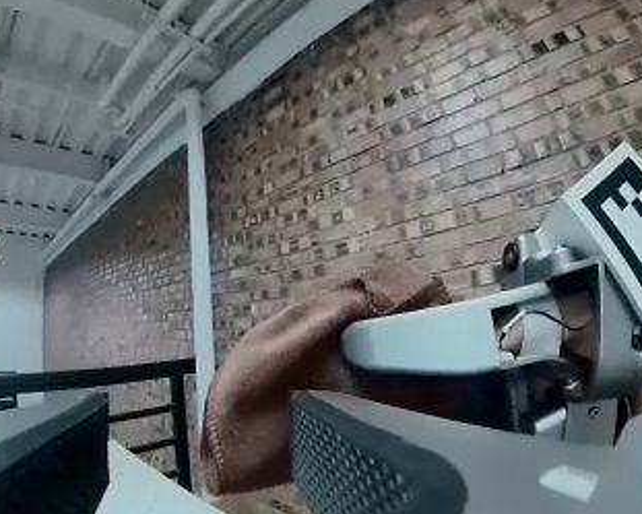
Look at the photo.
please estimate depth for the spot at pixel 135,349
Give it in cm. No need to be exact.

Roughly 204 cm.

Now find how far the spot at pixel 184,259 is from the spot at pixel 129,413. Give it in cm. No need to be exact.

Roughly 95 cm.

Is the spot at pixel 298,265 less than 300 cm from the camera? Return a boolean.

True

